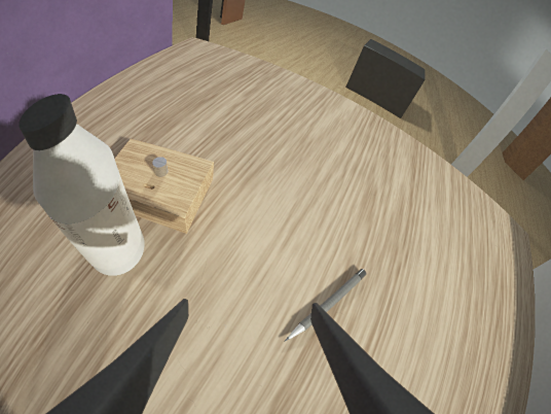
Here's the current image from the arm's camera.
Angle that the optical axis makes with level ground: 53 deg
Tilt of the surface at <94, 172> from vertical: 27 deg
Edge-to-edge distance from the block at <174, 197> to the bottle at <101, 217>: 0.3 in
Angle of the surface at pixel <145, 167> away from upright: 90 deg
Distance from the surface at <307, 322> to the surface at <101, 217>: 6.9 in
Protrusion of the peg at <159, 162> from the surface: 0.5 in
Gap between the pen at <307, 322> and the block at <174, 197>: 5.0 in
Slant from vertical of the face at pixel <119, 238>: 0 deg
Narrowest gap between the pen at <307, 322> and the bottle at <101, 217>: 5.6 in
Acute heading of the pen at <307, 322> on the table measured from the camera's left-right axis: 40 deg
